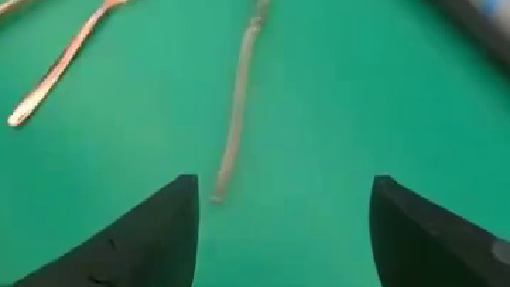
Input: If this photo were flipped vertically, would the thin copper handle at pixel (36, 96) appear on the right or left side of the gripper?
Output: left
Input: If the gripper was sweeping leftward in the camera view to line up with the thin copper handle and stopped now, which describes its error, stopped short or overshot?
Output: stopped short
